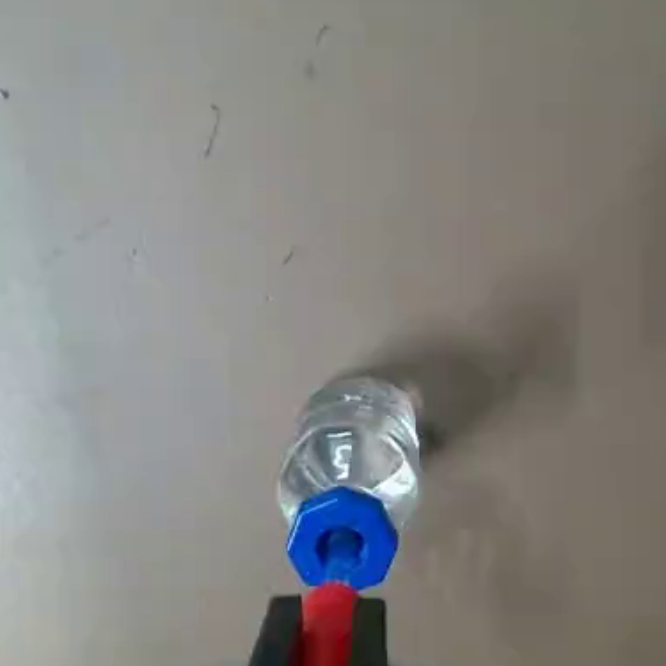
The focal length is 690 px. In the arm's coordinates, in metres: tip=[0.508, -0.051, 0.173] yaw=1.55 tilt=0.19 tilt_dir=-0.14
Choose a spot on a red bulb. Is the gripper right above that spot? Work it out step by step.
Red bulb: at (325, 663)
Where the gripper would land: (346, 497)
Offset right in the picture ≈ 0.001 m
Offset up in the picture ≈ 0.008 m (measured parallel to the ground, though from here the point appears below the landing spot)
Picture right, in the arm's axes = (cos(yaw), sin(yaw)) = (cos(1.55), sin(1.55)) = (0.021, 1.000)
Picture up, in the arm's axes = (-sin(yaw), cos(yaw)) = (-1.000, 0.021)
Move = offset right × picture right + offset up × picture up = 0.001 × (0.021, 1.000) + 0.008 × (-1.000, 0.021) = (-0.008, 0.001) m
New position = tip + move = (0.508, -0.051) + (-0.008, 0.001) = (0.500, -0.050) m
Length of the move = √((-0.008)² + 0.001²) = 0.008 m
Lined up (within 0.02 m)? 0.008 < 0.02, so yes
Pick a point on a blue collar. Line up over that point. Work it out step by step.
Blue collar: at (340, 537)
Where the gripper would land: (346, 497)
Offset right in the picture ≈ -0.003 m
Offset up in the picture ≈ -0.015 m
Picture right, in the arm's axes = (cos(yaw), sin(yaw)) = (cos(1.55), sin(1.55)) = (0.021, 1.000)
Picture up, in the arm's axes = (-sin(yaw), cos(yaw)) = (-1.000, 0.021)
Move = offset right × picture right + offset up × picture up = -0.003 × (0.021, 1.000) + (-0.015) × (-1.000, 0.021) = (0.015, -0.003) m
New position = tip + move = (0.508, -0.051) + (0.015, -0.003) = (0.523, -0.054) m
Length of the move = √(0.015² + (-0.003)²) = 0.015 m
Lined up before moving (within 0.02 m)? 0.015 < 0.02, so yes
